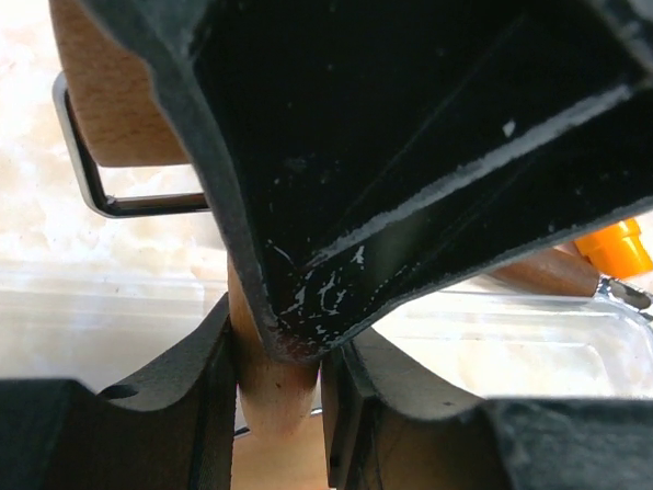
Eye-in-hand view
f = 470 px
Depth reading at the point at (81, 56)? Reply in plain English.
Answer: 5.4 centimetres.
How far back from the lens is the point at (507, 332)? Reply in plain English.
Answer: Roughly 25.3 centimetres from the viewpoint.
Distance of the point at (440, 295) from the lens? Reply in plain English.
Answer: It's roughly 25.3 centimetres from the lens.
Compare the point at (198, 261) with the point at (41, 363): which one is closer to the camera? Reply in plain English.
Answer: The point at (41, 363) is closer.
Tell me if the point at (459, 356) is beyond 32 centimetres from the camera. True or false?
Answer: False.
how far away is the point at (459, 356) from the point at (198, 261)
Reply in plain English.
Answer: About 13.6 centimetres.
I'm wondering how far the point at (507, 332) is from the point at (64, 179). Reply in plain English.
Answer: 24.1 centimetres
